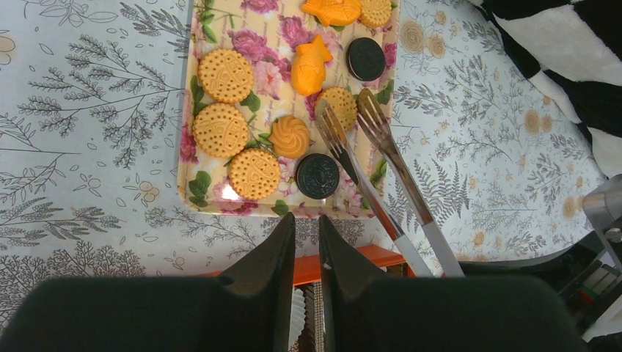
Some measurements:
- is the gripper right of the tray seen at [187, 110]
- Yes.
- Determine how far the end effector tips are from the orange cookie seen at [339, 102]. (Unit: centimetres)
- Something like 20.2 centimetres.
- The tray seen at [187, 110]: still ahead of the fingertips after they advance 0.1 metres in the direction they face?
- Yes.
